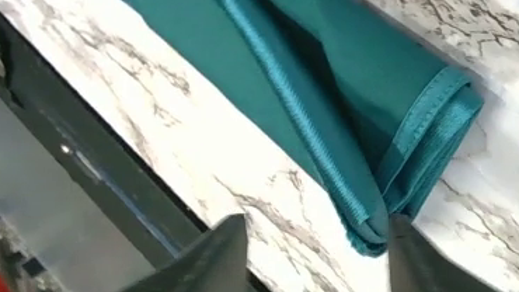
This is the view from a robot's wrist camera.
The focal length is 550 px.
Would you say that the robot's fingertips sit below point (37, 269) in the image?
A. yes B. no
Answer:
B
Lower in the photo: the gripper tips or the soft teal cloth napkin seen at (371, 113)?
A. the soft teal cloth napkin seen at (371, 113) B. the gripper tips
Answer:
B
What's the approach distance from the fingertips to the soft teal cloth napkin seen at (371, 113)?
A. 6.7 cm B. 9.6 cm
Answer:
A
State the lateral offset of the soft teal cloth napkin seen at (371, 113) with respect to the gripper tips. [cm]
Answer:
right: 1.9 cm
